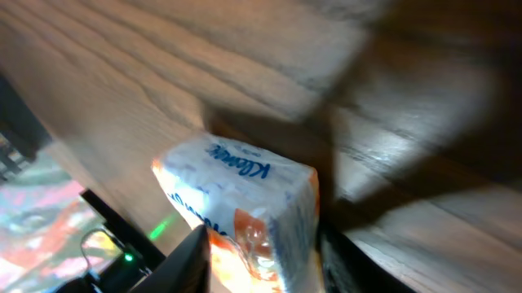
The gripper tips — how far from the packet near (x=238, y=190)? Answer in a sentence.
From the end effector fingertips to the packet near (x=238, y=190) it is 2.7 centimeters.
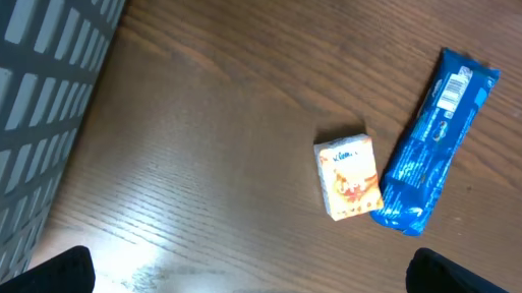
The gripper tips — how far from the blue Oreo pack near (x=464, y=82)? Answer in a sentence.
From the end effector fingertips to the blue Oreo pack near (x=464, y=82) it is 32.3 centimeters.
